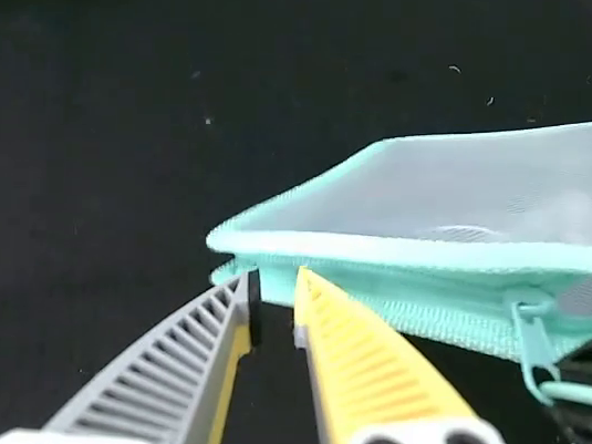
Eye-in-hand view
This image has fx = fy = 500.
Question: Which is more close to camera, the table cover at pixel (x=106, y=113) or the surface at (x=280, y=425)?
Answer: surface at (x=280, y=425)

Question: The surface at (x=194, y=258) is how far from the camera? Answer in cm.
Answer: 30.1

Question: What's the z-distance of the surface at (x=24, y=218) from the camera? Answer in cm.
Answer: 30.9

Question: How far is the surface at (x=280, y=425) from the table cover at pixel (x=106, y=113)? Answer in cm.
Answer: 24.3

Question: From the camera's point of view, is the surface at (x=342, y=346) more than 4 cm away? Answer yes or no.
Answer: yes

